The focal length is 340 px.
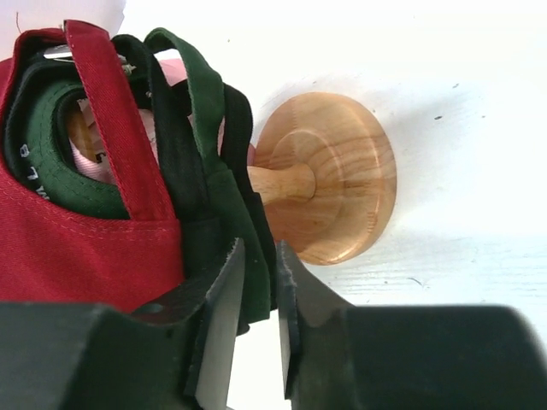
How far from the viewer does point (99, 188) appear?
12.8 centimetres

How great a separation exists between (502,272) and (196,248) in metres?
0.193

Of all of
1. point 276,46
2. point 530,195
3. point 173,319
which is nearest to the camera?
point 173,319

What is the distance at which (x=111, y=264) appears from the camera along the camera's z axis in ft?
0.444

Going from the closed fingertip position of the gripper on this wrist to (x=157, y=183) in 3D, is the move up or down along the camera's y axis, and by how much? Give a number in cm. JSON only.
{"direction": "up", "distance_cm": 2.7}

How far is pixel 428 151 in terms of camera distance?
9.27 inches

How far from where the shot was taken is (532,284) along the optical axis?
0.657 feet

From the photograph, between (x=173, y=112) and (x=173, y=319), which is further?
(x=173, y=112)

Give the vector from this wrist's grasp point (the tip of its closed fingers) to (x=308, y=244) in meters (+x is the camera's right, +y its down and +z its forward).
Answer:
(0.038, 0.014, 0.150)

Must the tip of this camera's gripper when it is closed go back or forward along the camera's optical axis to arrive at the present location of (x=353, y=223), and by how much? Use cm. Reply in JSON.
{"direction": "forward", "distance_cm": 11.6}

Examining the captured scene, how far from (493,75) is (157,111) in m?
0.195

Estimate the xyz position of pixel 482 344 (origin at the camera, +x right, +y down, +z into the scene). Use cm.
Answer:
(2.0, 1.3, 3.1)

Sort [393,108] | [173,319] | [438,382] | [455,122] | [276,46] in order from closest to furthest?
[438,382] → [173,319] → [455,122] → [393,108] → [276,46]

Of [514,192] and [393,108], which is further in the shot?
[393,108]

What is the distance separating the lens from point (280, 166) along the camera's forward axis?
303 millimetres

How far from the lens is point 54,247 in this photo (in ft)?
0.433

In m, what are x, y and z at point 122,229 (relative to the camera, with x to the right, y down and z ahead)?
(-0.058, 0.007, 0.129)

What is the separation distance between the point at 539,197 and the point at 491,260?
4.8cm

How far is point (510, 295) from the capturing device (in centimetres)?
20.9

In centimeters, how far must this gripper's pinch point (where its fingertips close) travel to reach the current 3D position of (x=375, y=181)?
13.6

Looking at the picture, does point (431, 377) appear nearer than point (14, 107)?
Yes

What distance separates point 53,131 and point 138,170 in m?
0.036

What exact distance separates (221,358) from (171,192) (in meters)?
0.070

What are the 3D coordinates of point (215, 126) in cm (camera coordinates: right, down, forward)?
(-2.5, -3.6, 14.4)

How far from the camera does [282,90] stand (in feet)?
1.098

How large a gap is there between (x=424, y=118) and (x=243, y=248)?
170 mm

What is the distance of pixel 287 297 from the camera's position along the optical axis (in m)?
0.085
